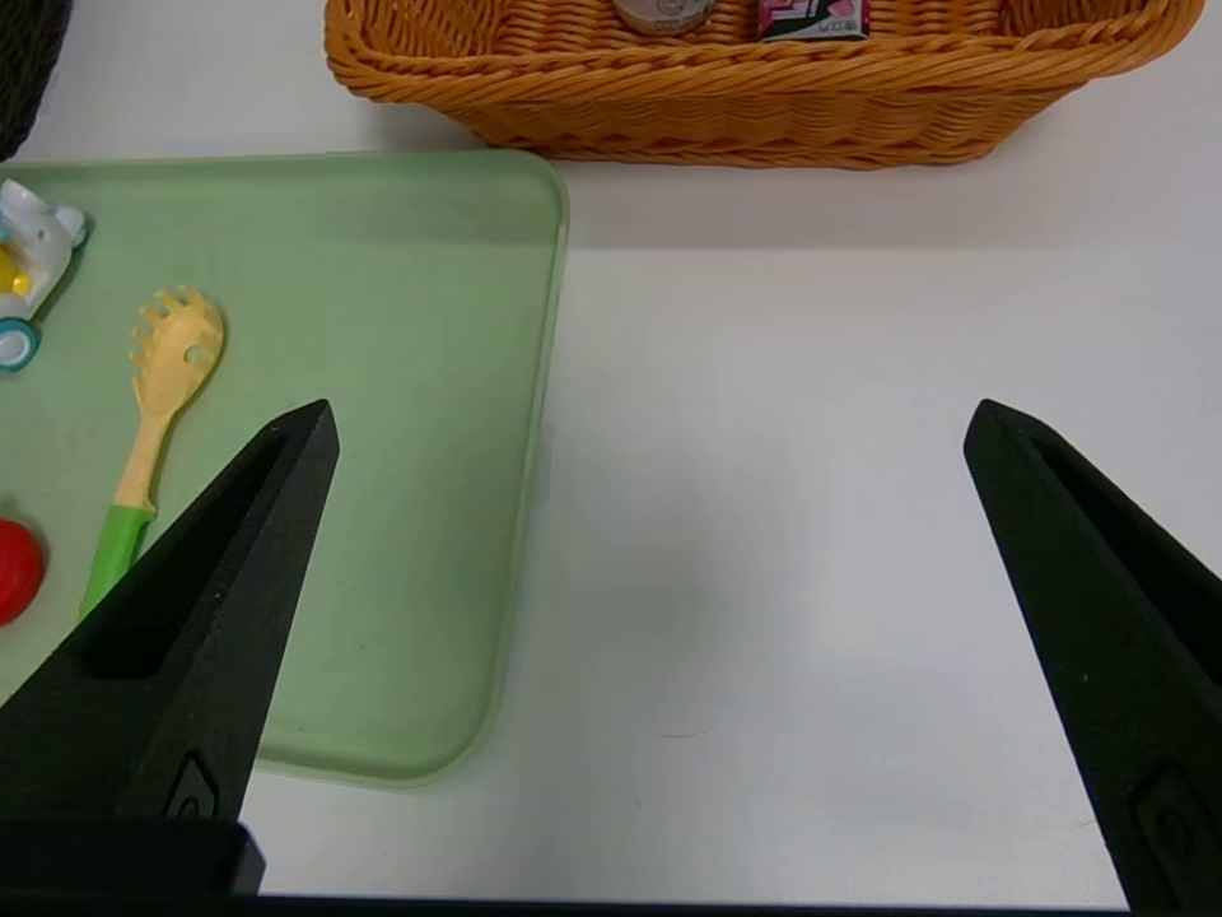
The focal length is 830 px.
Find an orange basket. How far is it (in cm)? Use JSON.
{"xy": [760, 103], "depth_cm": 30.7}
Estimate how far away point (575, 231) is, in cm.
37.3
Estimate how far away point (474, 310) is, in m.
0.36
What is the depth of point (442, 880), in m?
0.28
